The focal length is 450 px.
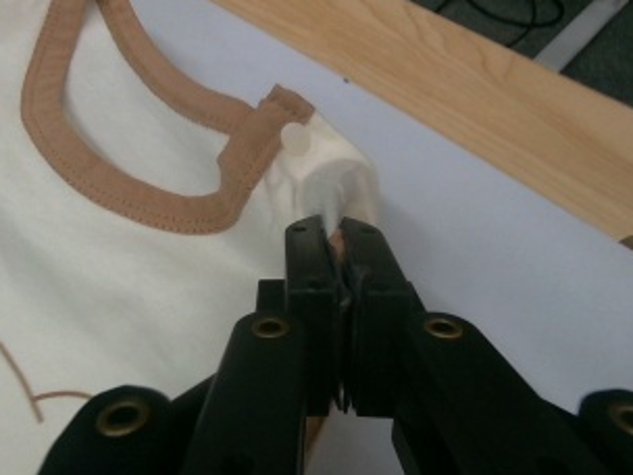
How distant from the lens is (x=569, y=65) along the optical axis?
1180mm

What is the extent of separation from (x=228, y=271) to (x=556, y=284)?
0.11 metres

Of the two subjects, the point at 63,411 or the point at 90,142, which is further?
the point at 90,142

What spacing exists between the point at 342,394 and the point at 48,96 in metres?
0.15

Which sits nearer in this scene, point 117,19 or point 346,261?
point 346,261

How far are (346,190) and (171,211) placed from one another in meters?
0.06

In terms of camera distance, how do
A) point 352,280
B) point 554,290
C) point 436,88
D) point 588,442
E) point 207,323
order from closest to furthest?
point 588,442
point 352,280
point 207,323
point 554,290
point 436,88

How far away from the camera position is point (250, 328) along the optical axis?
7.1 cm

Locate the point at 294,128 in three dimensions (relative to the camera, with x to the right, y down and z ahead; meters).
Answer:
(-0.006, -0.031, 0.127)

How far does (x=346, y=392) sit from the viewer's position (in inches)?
3.29

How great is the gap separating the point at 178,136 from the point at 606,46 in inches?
55.57

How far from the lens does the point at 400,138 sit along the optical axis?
18.5 centimetres

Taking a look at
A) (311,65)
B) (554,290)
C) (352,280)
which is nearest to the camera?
(352,280)

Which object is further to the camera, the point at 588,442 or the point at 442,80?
the point at 442,80

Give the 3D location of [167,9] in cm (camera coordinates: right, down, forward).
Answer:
(-7.4, -11.4, 21.9)

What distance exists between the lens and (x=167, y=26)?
21.2 cm

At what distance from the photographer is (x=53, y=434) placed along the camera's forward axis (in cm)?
12.1

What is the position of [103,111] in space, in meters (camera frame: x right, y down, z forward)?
(-0.082, -0.048, 0.167)

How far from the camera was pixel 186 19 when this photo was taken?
0.22 metres

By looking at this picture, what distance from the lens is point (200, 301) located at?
0.12 metres

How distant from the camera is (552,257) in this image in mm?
162

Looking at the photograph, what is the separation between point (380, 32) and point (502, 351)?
185mm
